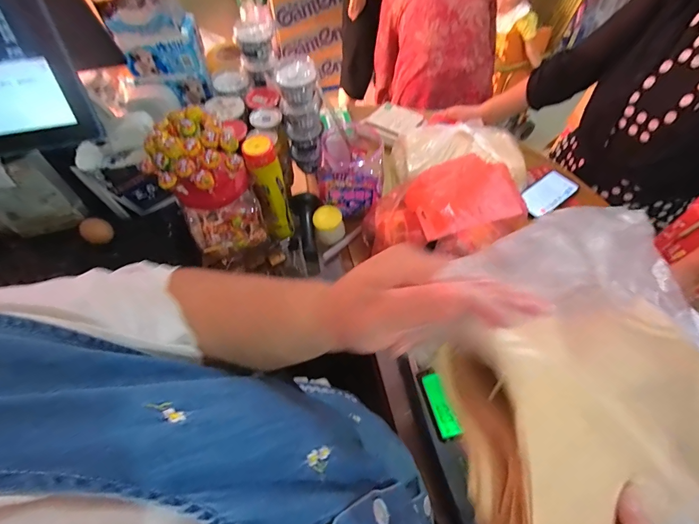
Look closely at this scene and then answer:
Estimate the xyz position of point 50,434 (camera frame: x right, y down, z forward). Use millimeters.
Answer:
(-135, 78, 156)

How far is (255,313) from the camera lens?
0.297 meters

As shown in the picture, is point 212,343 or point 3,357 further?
point 212,343

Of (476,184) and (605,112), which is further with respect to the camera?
(605,112)

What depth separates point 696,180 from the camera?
0.703 m

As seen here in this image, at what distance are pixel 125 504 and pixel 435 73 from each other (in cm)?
120.5

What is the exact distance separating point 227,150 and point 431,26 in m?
0.880

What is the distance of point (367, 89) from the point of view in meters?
1.960

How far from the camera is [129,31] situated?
624mm

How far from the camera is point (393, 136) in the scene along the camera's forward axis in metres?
0.847

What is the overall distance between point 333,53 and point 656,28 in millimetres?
2034

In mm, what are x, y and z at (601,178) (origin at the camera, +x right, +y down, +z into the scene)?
(582, -193, 785)

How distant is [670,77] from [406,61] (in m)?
0.698

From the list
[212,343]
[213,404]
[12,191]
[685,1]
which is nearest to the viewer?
[213,404]

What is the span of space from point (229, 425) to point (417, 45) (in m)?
1.212

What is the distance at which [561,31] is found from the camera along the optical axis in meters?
1.682

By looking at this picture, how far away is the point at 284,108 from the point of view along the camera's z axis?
0.684 meters

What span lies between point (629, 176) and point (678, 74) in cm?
19.6

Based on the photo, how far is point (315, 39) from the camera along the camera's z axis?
7.222 ft

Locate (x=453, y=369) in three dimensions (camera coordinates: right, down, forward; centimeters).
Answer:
(7.9, 8.2, 25.8)

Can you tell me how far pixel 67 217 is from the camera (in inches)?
22.13

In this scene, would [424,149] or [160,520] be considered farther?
[424,149]

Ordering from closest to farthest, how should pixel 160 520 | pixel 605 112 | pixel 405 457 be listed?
pixel 160 520, pixel 405 457, pixel 605 112
